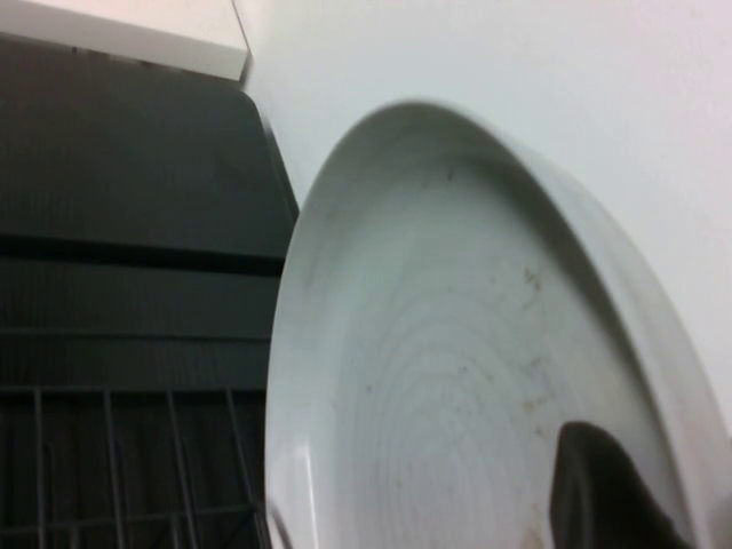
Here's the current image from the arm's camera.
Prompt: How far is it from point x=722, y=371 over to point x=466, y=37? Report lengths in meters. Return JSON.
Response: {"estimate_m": 0.224}

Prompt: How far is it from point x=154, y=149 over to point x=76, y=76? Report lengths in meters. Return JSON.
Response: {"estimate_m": 0.086}

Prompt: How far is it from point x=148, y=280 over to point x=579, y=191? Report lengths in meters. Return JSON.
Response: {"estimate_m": 0.253}

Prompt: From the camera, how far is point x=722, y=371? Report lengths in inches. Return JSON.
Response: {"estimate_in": 10.1}

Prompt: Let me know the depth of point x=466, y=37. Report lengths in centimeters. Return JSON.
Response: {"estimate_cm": 38.2}

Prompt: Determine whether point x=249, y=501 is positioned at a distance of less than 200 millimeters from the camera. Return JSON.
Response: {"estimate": false}

